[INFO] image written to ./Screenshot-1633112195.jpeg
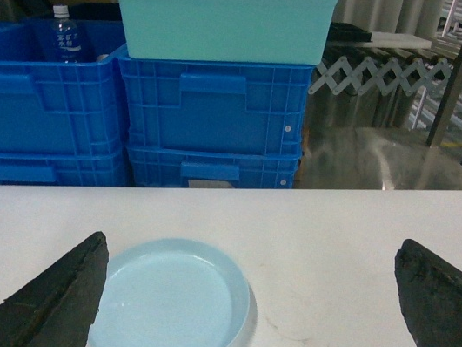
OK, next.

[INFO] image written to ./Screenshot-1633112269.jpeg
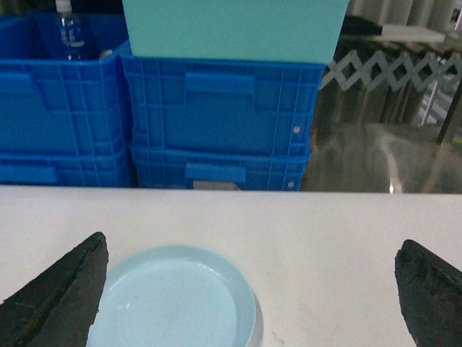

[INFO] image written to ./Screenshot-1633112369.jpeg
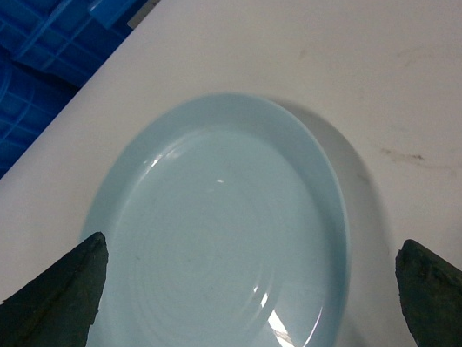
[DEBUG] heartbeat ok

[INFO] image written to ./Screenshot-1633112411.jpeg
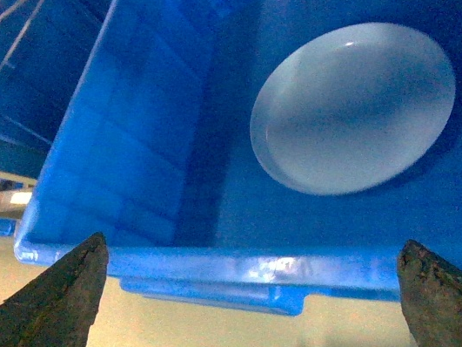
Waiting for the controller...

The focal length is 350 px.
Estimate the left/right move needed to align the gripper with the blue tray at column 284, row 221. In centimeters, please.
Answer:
Compared with the fingertips, the blue tray at column 284, row 221 sits off to the side by 5.0 cm right.
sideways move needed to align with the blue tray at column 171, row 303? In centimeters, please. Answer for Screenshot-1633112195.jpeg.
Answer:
The left-right offset of the blue tray at column 171, row 303 with respect to the end effector is 6.6 cm left.
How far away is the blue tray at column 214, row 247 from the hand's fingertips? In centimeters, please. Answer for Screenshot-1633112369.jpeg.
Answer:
Distance from the claw tips to the blue tray at column 214, row 247 is estimated at 9.3 cm.
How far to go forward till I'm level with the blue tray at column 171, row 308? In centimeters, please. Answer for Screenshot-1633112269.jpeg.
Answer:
Along where the gripper points, the separation between its tips and the blue tray at column 171, row 308 is 17.7 cm.
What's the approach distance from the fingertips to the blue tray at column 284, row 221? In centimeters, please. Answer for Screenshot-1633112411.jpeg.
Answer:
The forward offset of the blue tray at column 284, row 221 from the gripper's fingertips along the approach axis is 19.3 cm.
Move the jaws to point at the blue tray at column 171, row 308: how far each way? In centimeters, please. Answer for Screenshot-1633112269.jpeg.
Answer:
To line the gripper up with the blue tray at column 171, row 308, it should move 6.6 cm left and 25.8 cm down.
